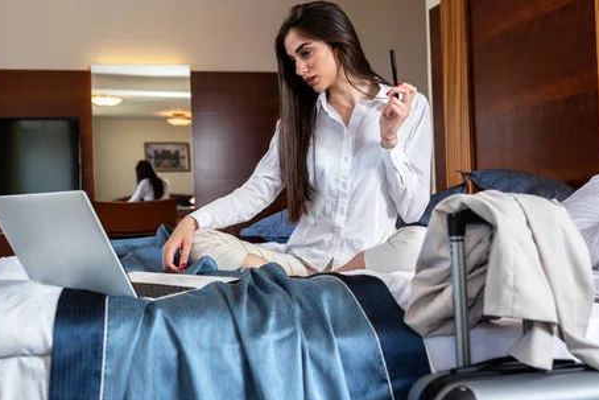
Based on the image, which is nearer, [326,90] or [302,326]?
[302,326]

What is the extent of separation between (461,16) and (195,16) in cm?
236

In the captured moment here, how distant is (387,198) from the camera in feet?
6.91

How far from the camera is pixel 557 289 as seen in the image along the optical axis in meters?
1.15

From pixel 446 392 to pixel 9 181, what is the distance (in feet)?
14.5

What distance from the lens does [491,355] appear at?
1.28 meters

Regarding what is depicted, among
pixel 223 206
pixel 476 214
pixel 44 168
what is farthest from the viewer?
pixel 44 168

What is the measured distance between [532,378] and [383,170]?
1.09 m

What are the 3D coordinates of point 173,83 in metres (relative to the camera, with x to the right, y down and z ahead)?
(-0.90, -0.83, 5.19)

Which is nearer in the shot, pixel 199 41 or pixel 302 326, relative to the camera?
pixel 302 326

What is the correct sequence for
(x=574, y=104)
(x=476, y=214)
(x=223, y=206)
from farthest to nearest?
1. (x=574, y=104)
2. (x=223, y=206)
3. (x=476, y=214)

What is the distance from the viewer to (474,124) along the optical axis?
3519mm

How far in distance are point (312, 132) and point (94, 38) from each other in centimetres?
331

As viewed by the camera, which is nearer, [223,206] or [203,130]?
[223,206]

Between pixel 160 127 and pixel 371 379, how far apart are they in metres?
4.20

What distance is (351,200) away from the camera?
2123mm

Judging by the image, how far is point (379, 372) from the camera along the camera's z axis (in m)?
1.25

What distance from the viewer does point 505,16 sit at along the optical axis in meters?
3.23

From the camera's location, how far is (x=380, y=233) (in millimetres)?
2092

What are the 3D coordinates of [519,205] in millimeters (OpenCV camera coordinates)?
(348, 8, 1170)

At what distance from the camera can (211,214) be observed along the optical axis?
2082 millimetres

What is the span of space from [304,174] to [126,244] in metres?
0.62

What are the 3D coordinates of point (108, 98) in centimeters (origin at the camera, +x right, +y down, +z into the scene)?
(-134, -71, 508)
